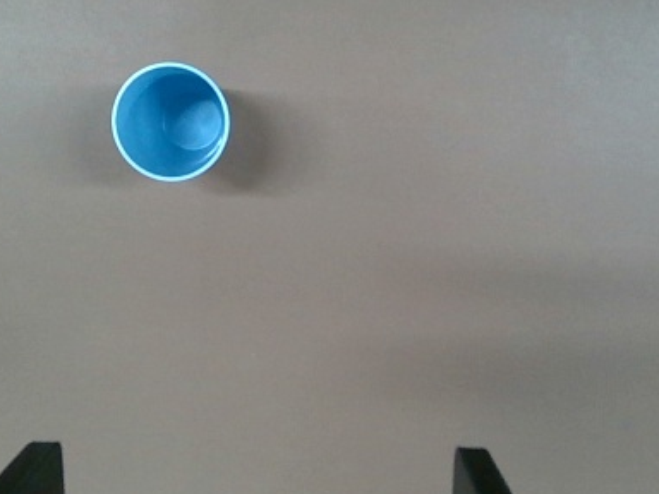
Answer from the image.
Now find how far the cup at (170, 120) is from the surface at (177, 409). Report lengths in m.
0.25 m
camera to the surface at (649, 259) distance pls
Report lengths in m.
0.58 m
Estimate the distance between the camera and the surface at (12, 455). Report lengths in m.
0.58 m
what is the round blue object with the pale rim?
a blue cup
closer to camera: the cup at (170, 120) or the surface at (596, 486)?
the cup at (170, 120)
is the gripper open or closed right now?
the gripper is open, with its two fingers spread wide apart.
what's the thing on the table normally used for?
holding drinks
